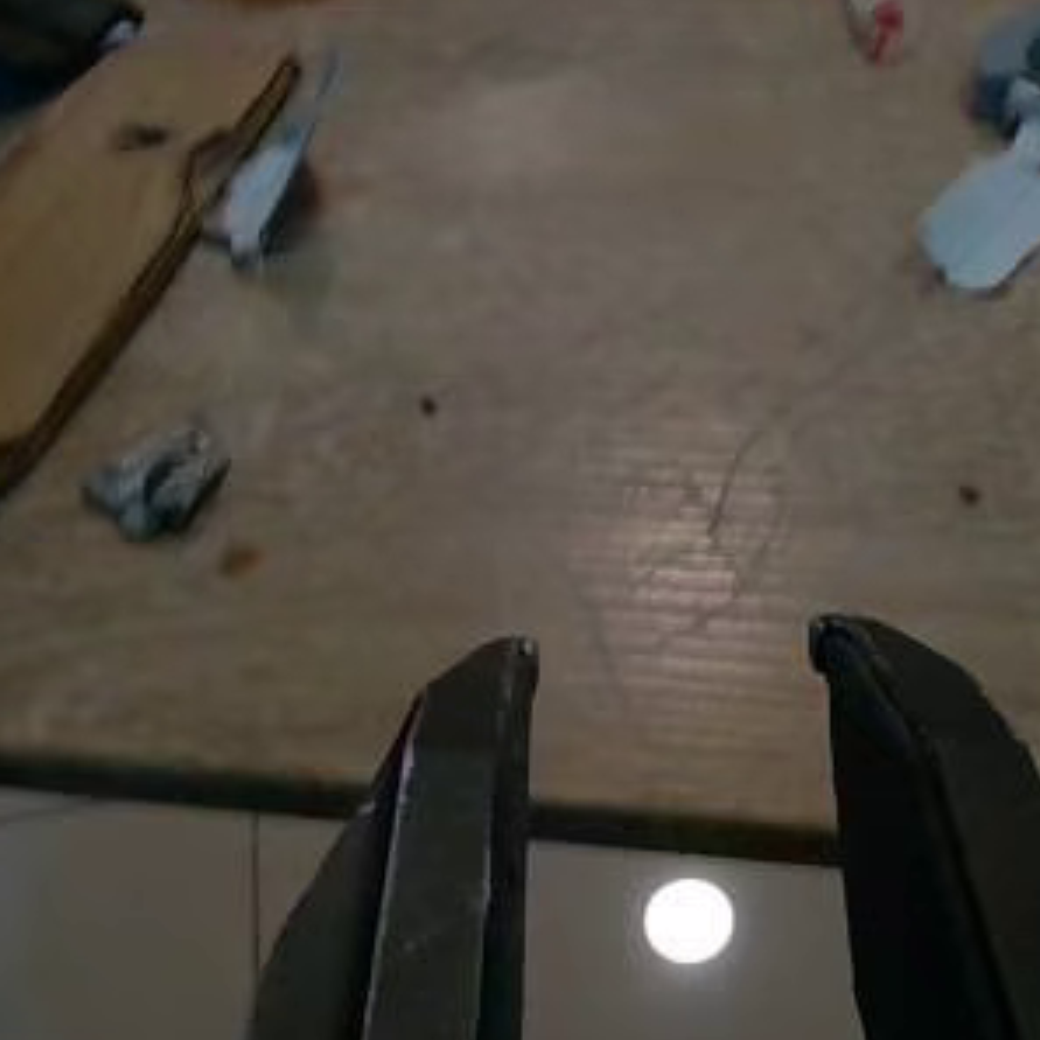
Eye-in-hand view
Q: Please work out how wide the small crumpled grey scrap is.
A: 19 mm
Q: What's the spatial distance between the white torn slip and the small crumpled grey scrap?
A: 142 mm
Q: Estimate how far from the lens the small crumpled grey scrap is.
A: 200 mm
